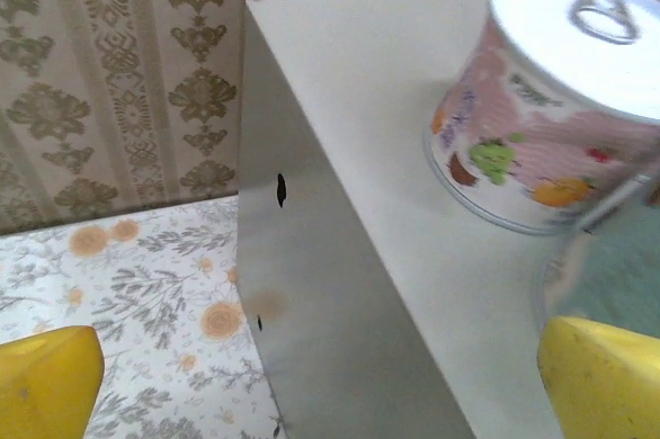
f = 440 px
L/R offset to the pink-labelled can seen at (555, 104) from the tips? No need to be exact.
7 centimetres to the right
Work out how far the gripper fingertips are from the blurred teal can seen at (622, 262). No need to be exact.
About 8 centimetres
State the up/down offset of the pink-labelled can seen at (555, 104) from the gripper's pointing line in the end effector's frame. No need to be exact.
4 centimetres up
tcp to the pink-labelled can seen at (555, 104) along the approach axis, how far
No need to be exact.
About 5 centimetres
